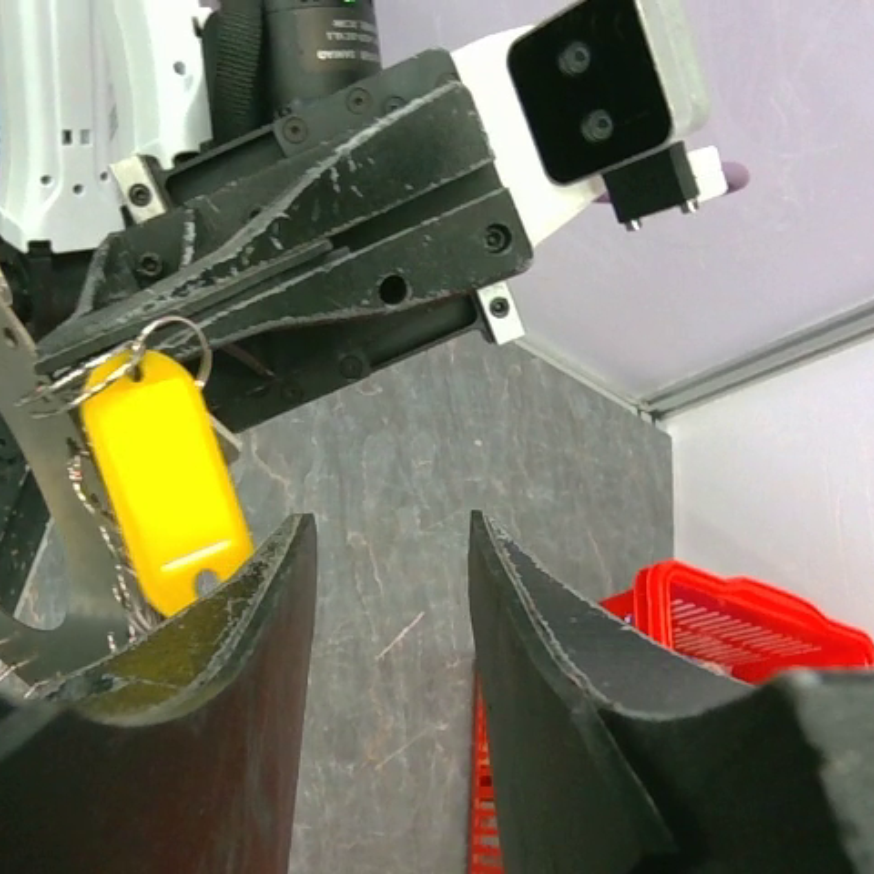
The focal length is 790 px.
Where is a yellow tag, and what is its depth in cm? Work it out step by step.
Location: (152, 436)
Opposite edges: (110, 500), (224, 461)
Size in pixels = sqrt((224 - 110)^2 + (500 - 461)^2) = 120 px
Physical size: about 1.9 cm
Depth = focal length * physical size / size in pixels = 790 * 1.9 / 120 = 12.5 cm
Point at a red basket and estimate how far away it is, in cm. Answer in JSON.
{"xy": [741, 627], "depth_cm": 66.0}
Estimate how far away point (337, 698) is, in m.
0.650
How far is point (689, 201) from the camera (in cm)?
21.6
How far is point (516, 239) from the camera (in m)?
0.201
